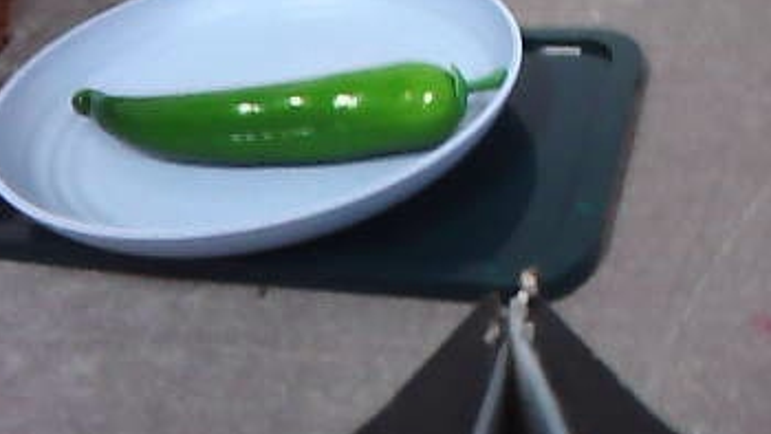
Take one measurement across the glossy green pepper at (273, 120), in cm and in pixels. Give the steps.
Physical size: about 13.3 cm
Edges: (113, 134), (464, 104)
Size in the image = sqrt((464 - 113)^2 + (134 - 104)^2) = 352 px
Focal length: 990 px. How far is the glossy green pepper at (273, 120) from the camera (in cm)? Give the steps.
Distance = focal length * physical size / size in the image = 990 * 13.3 / 352 = 37.4 cm
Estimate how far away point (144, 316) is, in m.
0.318
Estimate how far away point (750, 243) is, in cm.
31.7
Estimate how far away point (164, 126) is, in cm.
36.1
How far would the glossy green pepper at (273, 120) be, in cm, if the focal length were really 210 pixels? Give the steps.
Distance = focal length * physical size / size in the image = 210 * 13.3 / 352 = 7.9 cm
